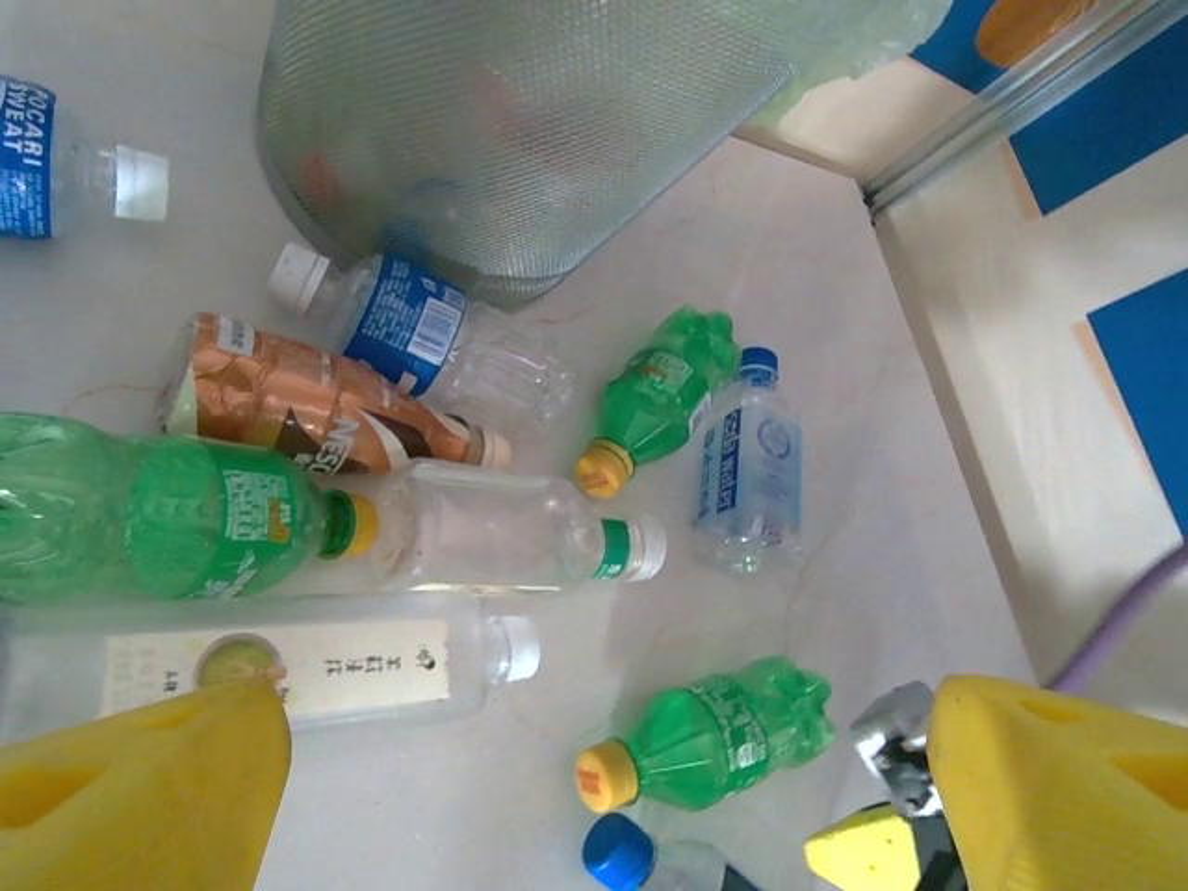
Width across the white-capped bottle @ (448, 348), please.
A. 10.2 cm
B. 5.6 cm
B
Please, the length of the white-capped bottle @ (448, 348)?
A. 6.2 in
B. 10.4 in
A
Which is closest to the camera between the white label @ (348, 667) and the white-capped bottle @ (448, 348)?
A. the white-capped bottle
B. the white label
B
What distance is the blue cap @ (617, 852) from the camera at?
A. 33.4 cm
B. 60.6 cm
A
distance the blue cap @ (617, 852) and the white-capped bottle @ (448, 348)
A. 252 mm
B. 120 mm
A
